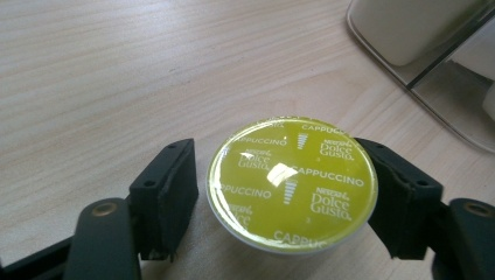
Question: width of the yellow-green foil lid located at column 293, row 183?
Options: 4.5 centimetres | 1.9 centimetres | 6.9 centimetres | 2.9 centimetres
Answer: 4.5 centimetres

